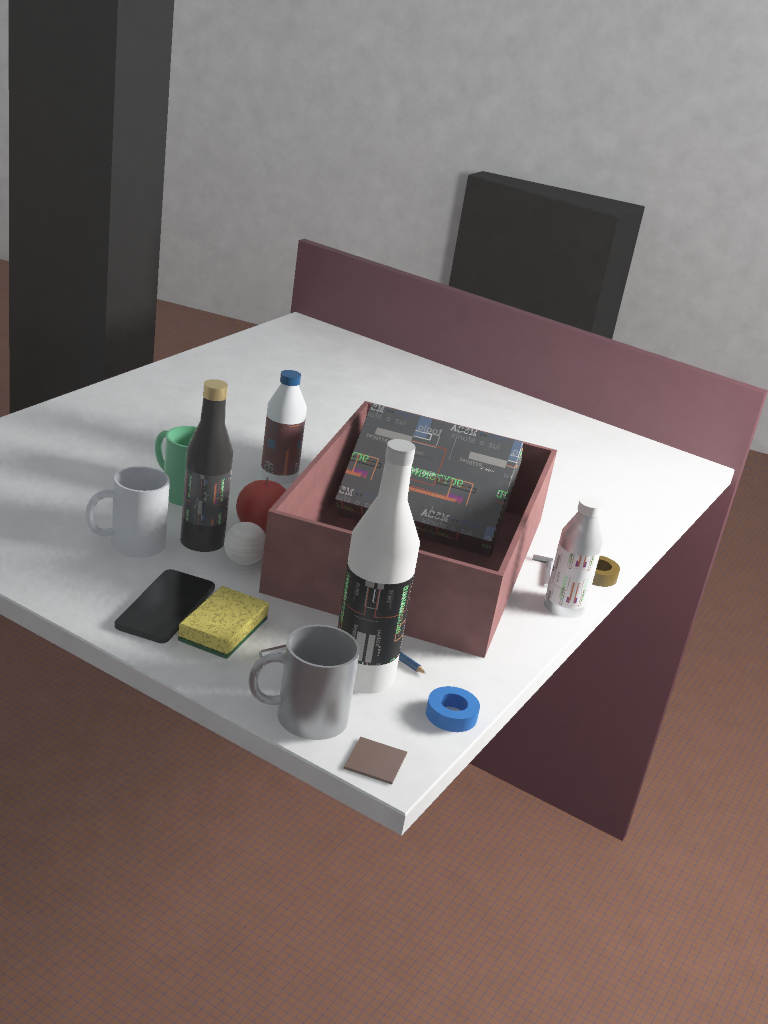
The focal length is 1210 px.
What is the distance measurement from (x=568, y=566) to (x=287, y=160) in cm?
334.9

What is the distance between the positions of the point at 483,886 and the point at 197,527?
112.1 centimetres

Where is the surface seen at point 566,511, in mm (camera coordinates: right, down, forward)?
(283, -1, 1877)

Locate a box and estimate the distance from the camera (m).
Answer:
(442,477), 1.706 m

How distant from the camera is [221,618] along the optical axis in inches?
56.79

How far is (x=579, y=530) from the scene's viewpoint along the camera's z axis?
1551mm

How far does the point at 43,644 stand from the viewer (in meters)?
2.821

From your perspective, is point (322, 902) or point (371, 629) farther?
point (322, 902)

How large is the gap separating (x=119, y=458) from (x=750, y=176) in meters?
2.987

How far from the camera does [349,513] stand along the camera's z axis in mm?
1733

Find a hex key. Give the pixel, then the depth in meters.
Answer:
[548,567], 1.699 meters

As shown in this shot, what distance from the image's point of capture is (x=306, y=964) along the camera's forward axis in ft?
6.968

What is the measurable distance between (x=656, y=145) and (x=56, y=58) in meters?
2.319

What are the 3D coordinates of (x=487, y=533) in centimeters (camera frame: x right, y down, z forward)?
(14.2, 3.0, 166.5)

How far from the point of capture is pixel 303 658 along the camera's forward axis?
4.412 feet

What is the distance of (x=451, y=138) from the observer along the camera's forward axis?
4335mm

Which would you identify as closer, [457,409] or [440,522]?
[440,522]

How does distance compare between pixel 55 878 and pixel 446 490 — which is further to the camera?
pixel 55 878

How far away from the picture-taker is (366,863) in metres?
2.357
